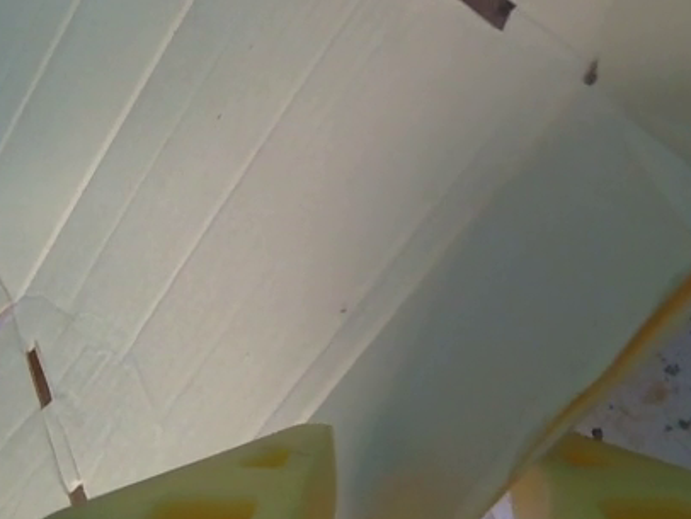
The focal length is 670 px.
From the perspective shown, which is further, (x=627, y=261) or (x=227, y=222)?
(x=227, y=222)

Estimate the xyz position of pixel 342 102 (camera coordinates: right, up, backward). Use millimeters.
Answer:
(0, 32, -136)

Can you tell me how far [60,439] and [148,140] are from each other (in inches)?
3.11

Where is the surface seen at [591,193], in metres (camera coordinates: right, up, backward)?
(0.037, 0.010, -0.096)

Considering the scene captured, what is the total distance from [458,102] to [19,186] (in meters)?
0.142

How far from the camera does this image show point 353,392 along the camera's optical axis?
123 mm

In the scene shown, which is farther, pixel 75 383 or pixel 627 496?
pixel 75 383

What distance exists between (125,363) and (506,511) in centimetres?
9.8

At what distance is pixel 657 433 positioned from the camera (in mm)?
103

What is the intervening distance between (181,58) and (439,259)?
0.091 meters

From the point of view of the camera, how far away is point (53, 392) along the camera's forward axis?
0.184 m

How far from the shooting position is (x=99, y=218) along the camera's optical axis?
0.178 metres

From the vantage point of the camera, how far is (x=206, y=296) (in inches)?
6.06

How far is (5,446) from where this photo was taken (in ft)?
0.622

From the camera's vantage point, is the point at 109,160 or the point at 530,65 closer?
the point at 530,65

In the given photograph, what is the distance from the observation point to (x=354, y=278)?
0.429 feet

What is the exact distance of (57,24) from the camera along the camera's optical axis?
0.197 meters
